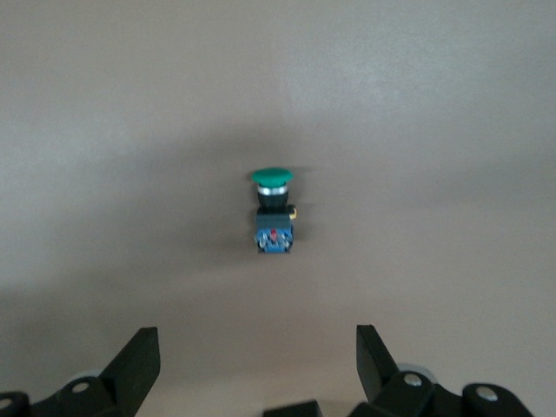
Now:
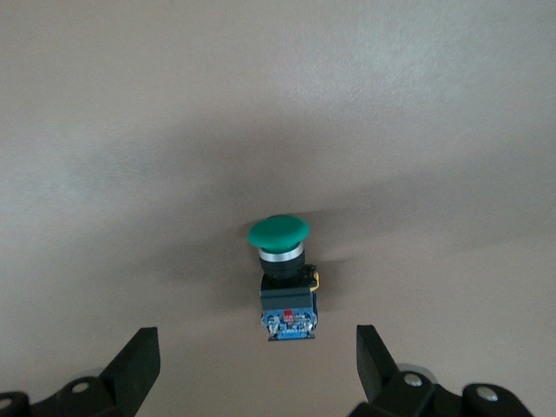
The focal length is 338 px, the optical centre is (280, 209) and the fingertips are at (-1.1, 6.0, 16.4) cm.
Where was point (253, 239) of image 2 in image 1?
[254, 176]
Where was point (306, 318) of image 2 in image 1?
[285, 237]
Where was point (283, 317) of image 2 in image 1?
[270, 235]
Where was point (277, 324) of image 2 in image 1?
[265, 240]
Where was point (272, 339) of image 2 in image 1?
[261, 251]
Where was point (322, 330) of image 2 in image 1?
[295, 254]
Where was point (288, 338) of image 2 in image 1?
[272, 251]
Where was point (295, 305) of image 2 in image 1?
[279, 226]
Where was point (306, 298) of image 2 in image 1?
[286, 222]
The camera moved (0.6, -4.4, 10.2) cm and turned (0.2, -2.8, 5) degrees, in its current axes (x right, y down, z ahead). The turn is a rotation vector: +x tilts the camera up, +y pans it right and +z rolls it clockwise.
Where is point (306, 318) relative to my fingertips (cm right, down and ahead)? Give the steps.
Match in image 1: (285, 237)
Lens distortion: small
With the camera's turn undone = (285, 237) rotated by (-0.2, 2.8, -5) degrees = (304, 237)
Shift in y = 237 − 318 = -81 px
Pixels from centre = 237 − 209 = 28 px
Depth = (focal length × move down − pixels from centre × move ahead) / shift = (338 × (-4.4) − 28 × 10.2) / (-81) = (-1487.2 − 285.6) / (-81) = -1772.8 / (-81) = 21.9 cm
Right of the camera = (x − centre x) × depth / focal length = (306 − 280) × 21.9 / 338 = 1.7 cm
Down from the camera = (y − centre y) × depth / focal length = (318 − 209) × 21.9 / 338 = 7.1 cm
From the fingertips = (right, down, depth) − fingertips = (1.7, 7.1, 21.9) − (-1.1, 6.0, 16.4) = (2.8, 1.1, 5.5) cm
Is that point where the fingertips would close? no
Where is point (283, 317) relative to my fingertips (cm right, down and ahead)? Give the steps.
Match in image 1: (270, 235)
Lens distortion: small
With the camera's turn undone = (270, 235) rotated by (-0.2, 2.8, -5) degrees = (289, 236)
Shift in y = 236 − 317 = -81 px
Pixels from centre = 236 − 209 = 27 px
Depth = (focal length × move down − pixels from centre × move ahead) / shift = (338 × (-4.4) − 27 × 10.2) / (-81) = (-1487.2 − 275.4) / (-81) = -1762.6 / (-81) = 21.8 cm
Right of the camera = (x − centre x) × depth / focal length = (283 − 280) × 21.8 / 338 = 0.2 cm
Down from the camera = (y − centre y) × depth / focal length = (317 − 209) × 21.8 / 338 = 7.0 cm
From the fingertips = (right, down, depth) − fingertips = (0.2, 7.0, 21.8) − (-1.1, 6.0, 16.4) = (1.3, 1.0, 5.4) cm
Is that point where the fingertips would close? no
